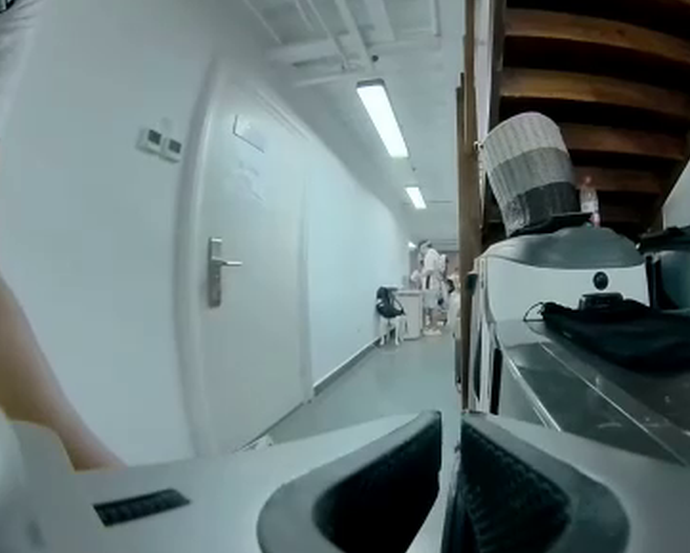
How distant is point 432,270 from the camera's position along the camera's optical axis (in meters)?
4.116

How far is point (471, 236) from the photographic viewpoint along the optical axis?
1.710 meters

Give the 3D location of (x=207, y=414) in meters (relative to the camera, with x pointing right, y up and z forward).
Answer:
(-0.713, -0.664, 1.397)

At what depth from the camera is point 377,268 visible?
4.167m

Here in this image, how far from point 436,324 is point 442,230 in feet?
4.899

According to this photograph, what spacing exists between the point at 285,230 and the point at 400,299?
259.6 centimetres

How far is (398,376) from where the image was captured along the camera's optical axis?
8.979 ft

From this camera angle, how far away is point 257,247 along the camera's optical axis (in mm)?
1833

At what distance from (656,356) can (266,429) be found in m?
2.053

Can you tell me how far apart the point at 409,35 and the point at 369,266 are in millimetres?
2762

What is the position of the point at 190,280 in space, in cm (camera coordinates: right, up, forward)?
(-72.4, -2.0, 136.6)

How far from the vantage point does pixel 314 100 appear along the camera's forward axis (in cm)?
233.0

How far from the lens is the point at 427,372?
2.738 m

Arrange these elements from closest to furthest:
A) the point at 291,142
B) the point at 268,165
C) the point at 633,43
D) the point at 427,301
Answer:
1. the point at 633,43
2. the point at 268,165
3. the point at 291,142
4. the point at 427,301

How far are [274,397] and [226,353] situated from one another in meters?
0.547

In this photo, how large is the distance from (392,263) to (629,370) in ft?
14.662

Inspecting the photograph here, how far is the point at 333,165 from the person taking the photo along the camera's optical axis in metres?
2.763

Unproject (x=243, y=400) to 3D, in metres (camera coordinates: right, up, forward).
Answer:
(-0.612, -0.703, 1.667)

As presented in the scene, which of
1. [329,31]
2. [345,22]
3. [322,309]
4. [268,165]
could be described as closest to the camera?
[345,22]

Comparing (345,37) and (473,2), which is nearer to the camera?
(473,2)

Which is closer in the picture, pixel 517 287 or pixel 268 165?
pixel 517 287

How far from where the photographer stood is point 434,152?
3259 mm

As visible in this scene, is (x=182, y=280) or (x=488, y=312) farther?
(x=182, y=280)
